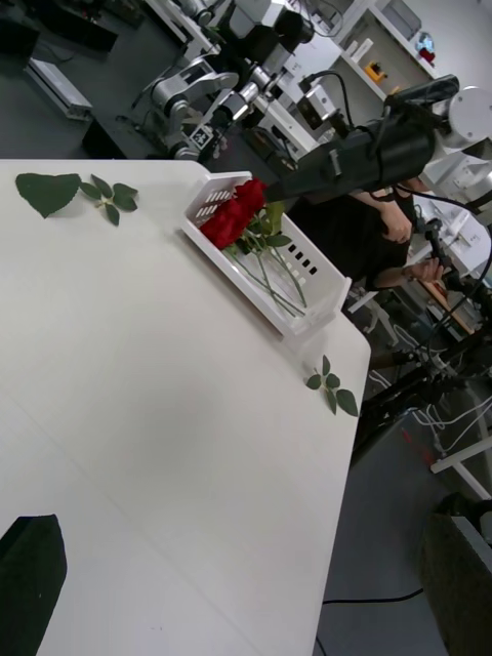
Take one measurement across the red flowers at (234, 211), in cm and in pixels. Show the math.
Actual size ≈ 6.4 cm
Edges: (225, 202), (248, 223)
Size in the image = √((248 − 225)² + (223 − 202)²) = 31 px
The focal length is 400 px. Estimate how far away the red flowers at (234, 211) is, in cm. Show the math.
Distance from the camera = focal length × actual size ÷ size in the image = 400 × 6.4 ÷ 31 = 82.6 cm
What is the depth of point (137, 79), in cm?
365.4
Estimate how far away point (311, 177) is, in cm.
48.1
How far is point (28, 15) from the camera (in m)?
2.711
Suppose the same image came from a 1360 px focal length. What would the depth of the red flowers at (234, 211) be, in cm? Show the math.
Distance from the camera = focal length × actual size ÷ size in the image = 1360 × 6.4 ÷ 31 = 280.8 cm
